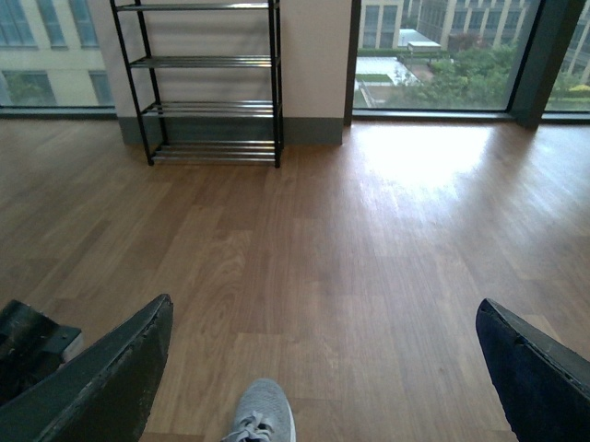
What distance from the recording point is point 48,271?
0.873 m

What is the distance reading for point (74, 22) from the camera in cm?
165.1

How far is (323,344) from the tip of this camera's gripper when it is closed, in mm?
632

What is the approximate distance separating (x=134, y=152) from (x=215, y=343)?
1.087 m

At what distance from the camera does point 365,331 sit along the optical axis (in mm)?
721

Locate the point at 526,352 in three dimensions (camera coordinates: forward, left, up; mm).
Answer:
(80, -51, -28)

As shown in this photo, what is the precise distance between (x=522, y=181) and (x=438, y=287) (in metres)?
0.713

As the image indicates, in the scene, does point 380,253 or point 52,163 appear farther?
point 52,163

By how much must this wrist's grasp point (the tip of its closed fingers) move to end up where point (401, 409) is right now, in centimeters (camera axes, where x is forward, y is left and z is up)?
(49.1, -16.5, -27.6)

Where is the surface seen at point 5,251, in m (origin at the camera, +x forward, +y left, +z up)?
(0.937, 0.748, -0.068)

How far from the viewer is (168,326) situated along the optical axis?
0.314 ft

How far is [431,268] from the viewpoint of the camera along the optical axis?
879mm

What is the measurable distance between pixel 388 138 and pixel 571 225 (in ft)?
2.606

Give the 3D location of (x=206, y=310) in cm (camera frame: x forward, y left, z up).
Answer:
(76.7, 18.6, -17.9)

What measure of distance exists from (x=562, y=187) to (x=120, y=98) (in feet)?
5.560

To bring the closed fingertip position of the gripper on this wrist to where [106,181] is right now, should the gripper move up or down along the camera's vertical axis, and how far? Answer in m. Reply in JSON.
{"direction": "up", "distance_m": 0.175}

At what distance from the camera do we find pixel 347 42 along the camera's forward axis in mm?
1335

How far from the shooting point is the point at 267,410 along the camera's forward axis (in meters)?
0.497

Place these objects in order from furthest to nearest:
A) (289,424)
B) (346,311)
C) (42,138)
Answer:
(42,138) > (346,311) > (289,424)

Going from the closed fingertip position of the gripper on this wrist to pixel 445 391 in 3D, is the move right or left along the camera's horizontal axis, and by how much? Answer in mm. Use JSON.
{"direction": "right", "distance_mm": 247}

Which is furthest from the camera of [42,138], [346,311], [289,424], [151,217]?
[42,138]

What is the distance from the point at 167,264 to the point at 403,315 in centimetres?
55.8

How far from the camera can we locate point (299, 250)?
93.9 centimetres

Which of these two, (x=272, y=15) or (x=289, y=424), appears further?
(x=272, y=15)

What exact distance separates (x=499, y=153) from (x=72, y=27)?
196.1 centimetres

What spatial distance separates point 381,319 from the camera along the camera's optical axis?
747mm
